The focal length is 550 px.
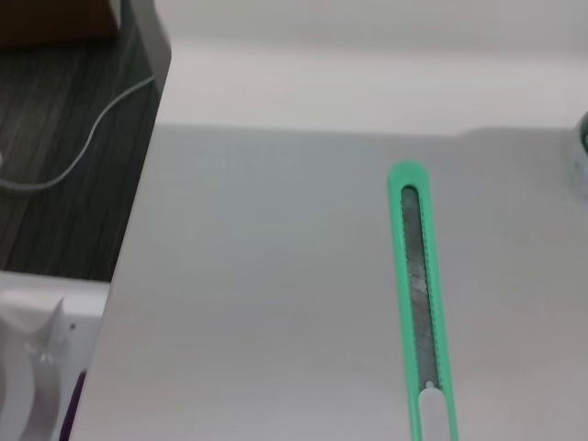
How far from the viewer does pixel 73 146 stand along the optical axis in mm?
1205

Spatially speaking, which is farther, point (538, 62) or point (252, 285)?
point (538, 62)

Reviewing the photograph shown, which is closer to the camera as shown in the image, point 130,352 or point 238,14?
point 130,352

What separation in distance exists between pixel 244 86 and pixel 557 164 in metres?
0.200

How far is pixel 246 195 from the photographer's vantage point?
327mm

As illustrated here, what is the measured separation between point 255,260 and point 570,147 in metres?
0.200

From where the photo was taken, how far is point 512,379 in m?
0.283

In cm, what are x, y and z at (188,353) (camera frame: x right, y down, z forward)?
(-5.7, 6.7, 28.4)

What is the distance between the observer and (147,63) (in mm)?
1305

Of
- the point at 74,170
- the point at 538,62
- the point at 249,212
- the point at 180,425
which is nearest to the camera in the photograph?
the point at 180,425

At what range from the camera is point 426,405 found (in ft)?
0.904

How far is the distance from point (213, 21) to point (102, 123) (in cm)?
93.1

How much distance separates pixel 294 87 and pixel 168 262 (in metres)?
0.141

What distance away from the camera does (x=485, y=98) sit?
0.360 m

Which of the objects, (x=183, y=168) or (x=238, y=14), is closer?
(x=183, y=168)

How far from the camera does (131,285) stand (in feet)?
0.985

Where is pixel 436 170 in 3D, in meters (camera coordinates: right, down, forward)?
(0.082, -0.031, 0.336)

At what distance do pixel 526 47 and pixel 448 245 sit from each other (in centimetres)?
16.3

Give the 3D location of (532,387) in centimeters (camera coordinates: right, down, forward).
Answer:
(11.6, 8.3, 28.2)

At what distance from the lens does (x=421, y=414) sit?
0.898 ft

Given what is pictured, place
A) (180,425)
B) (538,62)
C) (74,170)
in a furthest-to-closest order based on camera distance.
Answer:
1. (74,170)
2. (538,62)
3. (180,425)

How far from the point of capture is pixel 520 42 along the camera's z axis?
38.2cm

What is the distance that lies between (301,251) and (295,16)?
17.4 centimetres
